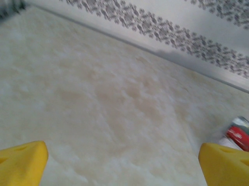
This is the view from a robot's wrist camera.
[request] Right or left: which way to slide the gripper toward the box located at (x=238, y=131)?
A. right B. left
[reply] A
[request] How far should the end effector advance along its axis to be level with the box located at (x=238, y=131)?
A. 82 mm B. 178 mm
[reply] B
